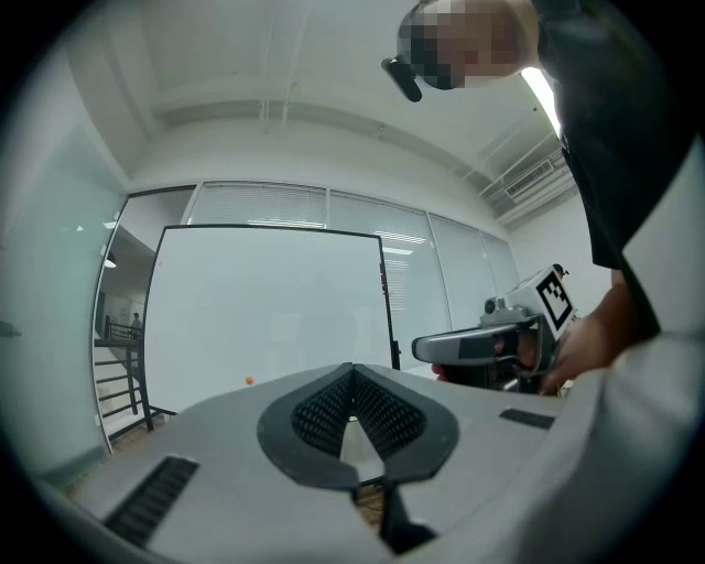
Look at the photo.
**What's the depth of the surface at (321, 249) in this frame? Tell me briefly.**
That's 0.8 m.

**Compute the depth of the surface at (403, 136) in camera coordinates. Tell me briefly.**
Its depth is about 1.8 m.

**Estimate the camera's range to the surface at (469, 318). Tell me briefly.**
Estimated at 1.5 m.

**In this picture, how far from the camera is the surface at (488, 184)? Tell me briefly.**
Somewhere near 2.3 m.

**Which object lies further away from the lens, the surface at (277, 360) or the surface at (399, 169)? Tell me briefly.**
The surface at (399, 169), it's more distant.

